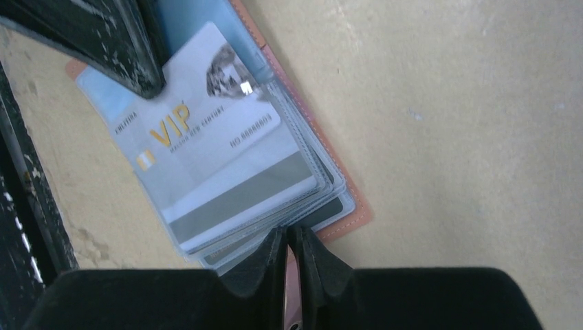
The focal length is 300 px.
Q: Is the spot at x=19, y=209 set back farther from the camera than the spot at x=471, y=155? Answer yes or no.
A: Yes.
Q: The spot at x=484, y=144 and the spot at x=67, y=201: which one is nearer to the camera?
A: spot at x=484, y=144
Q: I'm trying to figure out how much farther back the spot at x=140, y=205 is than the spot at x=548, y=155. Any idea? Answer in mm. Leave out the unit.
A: 57
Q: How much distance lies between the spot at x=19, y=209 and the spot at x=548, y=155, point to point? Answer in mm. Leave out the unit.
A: 325
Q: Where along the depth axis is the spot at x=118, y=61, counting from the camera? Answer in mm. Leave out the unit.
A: 127
